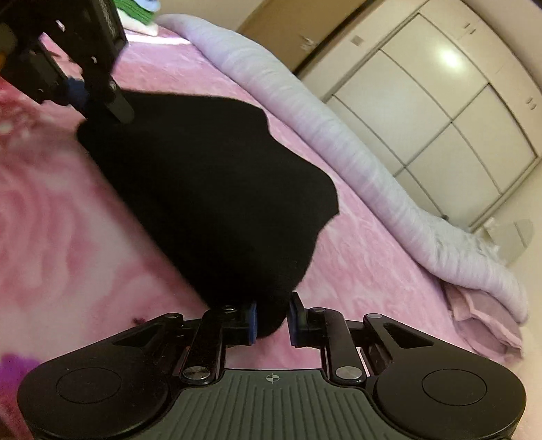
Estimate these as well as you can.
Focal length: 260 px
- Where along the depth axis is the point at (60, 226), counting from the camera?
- I'd estimate 10.5 cm.
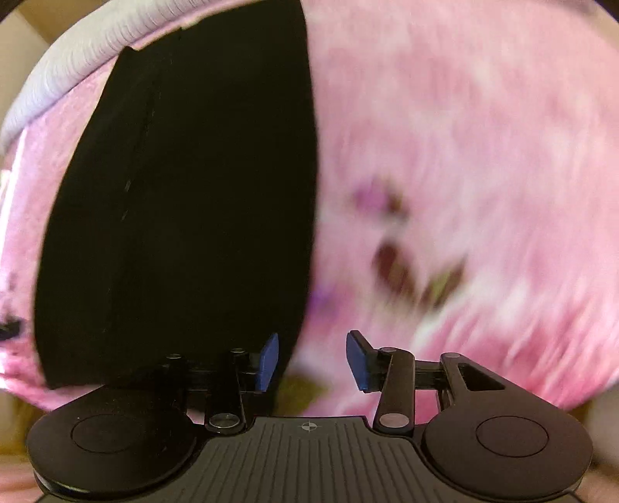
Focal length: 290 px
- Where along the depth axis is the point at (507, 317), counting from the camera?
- I'd estimate 17.2 cm.
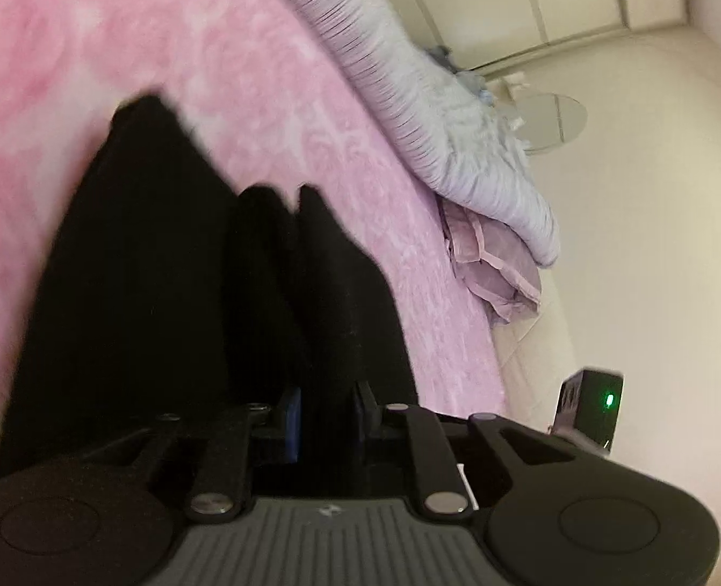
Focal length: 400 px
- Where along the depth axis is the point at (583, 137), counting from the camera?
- I'd estimate 164.6 cm.
